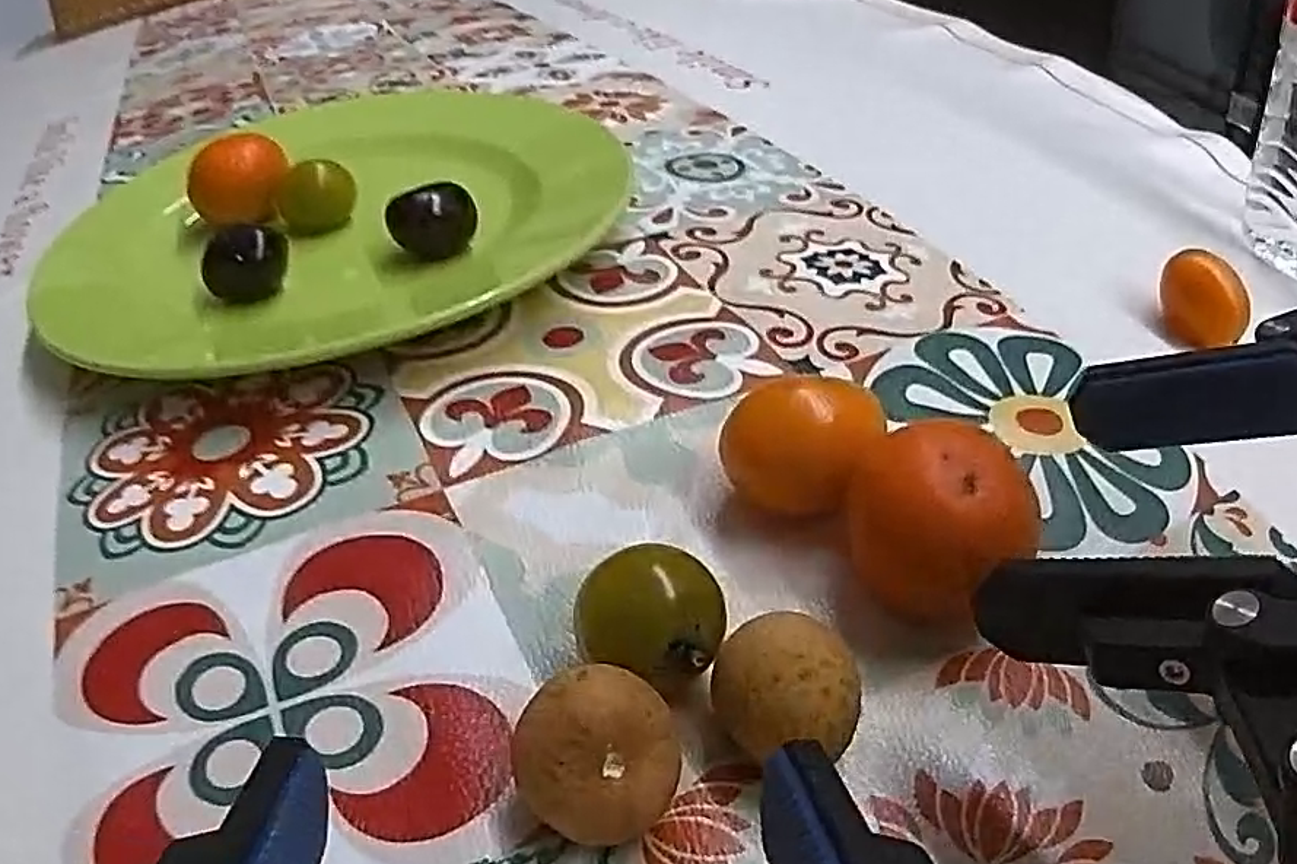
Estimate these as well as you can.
If the green plate at <118, 301> stays put, does the brown round fruit at <597, 756> need a nudge closer to the camera or farther from the camera to meet it?
=> farther
Does the width of the brown round fruit at <597, 756> exceed 0.06 meters? (yes/no)
=> no
In camera-relative terms, what left/right, up/down and forward/back movement carries the brown round fruit at <597, 756> to the position of the green fruit at <645, 604>? In m, please.
=> right: 0.009 meters; up: 0.021 meters; forward: 0.021 meters
quick one: does the green plate at <118, 301> move right or left to get to the brown round fruit at <597, 756>?
=> right
The direction from the green fruit at <645, 604> to the green plate at <118, 301> in the image: down or up?
=> up
